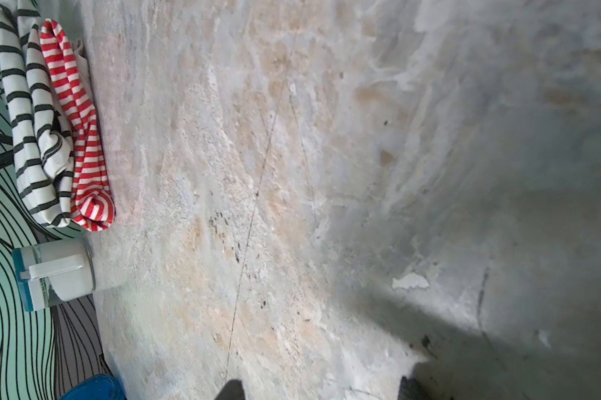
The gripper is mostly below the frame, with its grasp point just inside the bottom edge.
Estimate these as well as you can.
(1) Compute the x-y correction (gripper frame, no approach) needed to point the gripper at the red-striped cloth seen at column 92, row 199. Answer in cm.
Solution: 21 centimetres left / 4 centimetres down
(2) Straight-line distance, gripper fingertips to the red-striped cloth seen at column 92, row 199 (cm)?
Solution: 31 centimetres
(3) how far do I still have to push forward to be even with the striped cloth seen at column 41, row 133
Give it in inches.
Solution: 9 inches
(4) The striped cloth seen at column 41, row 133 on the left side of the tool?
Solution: yes
